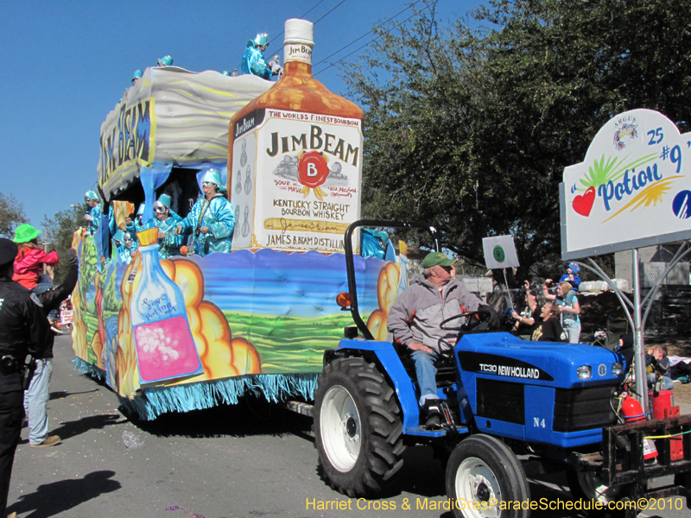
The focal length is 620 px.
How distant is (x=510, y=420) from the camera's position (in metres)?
3.77

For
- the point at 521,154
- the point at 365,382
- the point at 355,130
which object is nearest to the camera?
the point at 365,382

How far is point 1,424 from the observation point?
3869 millimetres

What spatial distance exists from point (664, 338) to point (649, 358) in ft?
32.8

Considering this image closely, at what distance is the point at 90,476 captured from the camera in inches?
209

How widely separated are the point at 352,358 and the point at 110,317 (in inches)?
144

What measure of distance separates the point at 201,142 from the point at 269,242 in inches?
83.9

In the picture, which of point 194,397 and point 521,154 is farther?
point 521,154

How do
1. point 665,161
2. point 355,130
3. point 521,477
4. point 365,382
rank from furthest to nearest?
1. point 355,130
2. point 665,161
3. point 365,382
4. point 521,477

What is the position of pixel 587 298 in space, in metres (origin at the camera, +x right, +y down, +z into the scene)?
(9.66, 1.57, 24.78)

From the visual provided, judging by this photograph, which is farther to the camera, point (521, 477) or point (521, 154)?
point (521, 154)

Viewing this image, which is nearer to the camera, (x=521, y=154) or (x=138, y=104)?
(x=138, y=104)

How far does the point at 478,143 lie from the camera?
582 inches

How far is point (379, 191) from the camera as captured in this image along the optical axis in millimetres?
18797

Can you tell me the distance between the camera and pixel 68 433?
6.92m

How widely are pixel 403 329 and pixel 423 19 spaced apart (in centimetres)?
1547

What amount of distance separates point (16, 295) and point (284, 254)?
2.79 m

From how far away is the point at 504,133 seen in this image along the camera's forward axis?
14.7 meters

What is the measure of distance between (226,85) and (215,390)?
4046 mm

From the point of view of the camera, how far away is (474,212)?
1870 centimetres

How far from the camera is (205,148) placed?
7.86 m

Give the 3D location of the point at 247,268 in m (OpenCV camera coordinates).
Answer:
(-0.99, 0.09, 6.25)

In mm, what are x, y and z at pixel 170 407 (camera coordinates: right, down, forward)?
(-1705, 1452, 6059)
